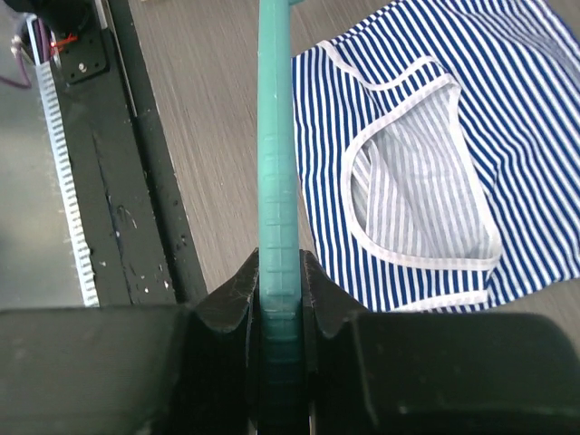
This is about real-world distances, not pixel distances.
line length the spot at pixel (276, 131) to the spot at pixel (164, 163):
424 millimeters
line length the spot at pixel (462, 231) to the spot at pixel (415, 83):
175 millimeters
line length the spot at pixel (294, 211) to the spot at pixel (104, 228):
454 millimeters
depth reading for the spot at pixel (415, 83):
403 millimeters
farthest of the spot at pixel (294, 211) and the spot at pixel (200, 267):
The spot at pixel (200, 267)
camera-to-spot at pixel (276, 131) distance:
103 millimeters
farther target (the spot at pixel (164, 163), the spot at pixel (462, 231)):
The spot at pixel (164, 163)
